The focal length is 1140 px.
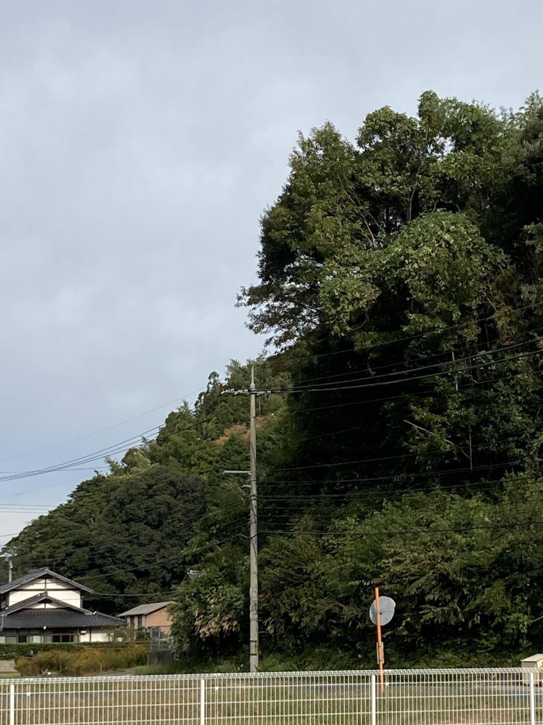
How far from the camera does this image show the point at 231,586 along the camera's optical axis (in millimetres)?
44953

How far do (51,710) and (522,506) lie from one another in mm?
26620

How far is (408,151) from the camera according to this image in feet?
160

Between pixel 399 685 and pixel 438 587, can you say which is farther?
pixel 438 587

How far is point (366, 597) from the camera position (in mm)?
38737

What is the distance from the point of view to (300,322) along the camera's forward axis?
50.1m

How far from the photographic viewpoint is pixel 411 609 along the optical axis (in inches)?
1449

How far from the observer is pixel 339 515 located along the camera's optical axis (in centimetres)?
4478

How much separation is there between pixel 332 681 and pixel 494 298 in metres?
32.5

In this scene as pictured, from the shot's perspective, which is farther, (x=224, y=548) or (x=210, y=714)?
(x=224, y=548)

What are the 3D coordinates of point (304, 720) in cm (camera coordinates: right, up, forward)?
(38, -414, 1305)

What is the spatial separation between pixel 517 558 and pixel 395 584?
4215 mm

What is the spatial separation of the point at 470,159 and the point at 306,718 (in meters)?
36.7

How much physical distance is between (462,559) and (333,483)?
12.4 metres

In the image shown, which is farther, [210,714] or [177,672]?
[177,672]

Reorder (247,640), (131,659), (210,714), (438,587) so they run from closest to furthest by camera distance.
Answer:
(210,714)
(438,587)
(247,640)
(131,659)

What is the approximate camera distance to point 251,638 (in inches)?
1484

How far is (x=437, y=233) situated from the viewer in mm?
41145

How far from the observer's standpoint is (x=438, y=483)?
42470mm

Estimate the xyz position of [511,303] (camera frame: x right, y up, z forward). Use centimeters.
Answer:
(933, 229, 4433)

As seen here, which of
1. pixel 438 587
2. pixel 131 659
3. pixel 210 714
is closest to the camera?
pixel 210 714

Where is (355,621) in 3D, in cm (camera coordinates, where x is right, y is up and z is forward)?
(291, -900, 3933)

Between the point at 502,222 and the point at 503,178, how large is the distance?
1772mm
